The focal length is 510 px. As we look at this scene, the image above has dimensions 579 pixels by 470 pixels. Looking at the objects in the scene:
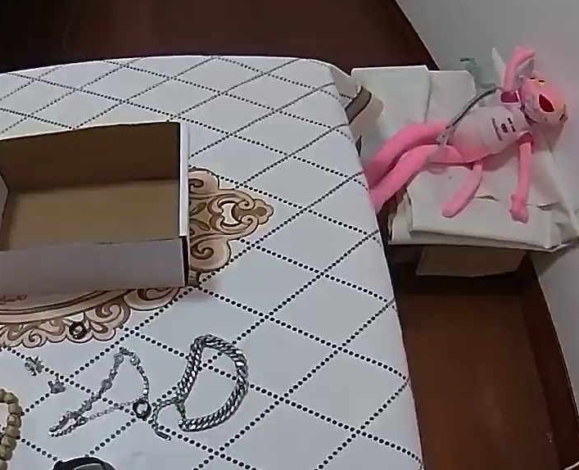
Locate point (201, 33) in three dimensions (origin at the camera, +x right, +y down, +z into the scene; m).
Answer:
(-0.234, -0.586, 1.357)

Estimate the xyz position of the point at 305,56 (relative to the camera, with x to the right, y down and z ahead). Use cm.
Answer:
(5.4, -50.4, 135.5)

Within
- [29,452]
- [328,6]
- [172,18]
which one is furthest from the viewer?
[328,6]

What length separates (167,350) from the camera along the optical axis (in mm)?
369

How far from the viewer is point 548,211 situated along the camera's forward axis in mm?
853

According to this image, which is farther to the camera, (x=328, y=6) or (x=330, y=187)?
(x=328, y=6)

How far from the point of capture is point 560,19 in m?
0.777

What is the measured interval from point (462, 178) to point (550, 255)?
0.228 m

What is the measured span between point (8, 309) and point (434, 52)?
125.2cm

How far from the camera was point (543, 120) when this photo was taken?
791 millimetres

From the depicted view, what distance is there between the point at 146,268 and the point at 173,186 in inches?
4.35

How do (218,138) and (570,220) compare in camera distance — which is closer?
(218,138)

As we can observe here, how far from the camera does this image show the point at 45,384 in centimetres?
33.8

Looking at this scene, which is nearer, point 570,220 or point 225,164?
point 225,164

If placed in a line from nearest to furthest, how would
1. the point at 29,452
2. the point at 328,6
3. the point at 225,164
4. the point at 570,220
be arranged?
the point at 29,452
the point at 225,164
the point at 570,220
the point at 328,6

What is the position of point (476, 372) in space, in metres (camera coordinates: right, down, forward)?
(0.359, 0.245, 0.886)

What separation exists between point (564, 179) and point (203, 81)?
2.179 ft

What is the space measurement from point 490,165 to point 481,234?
0.585ft

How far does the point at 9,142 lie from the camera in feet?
1.272

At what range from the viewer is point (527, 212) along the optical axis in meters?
0.837

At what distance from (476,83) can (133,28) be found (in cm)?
94.5

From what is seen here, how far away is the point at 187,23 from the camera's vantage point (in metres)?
1.384

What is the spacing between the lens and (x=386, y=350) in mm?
395
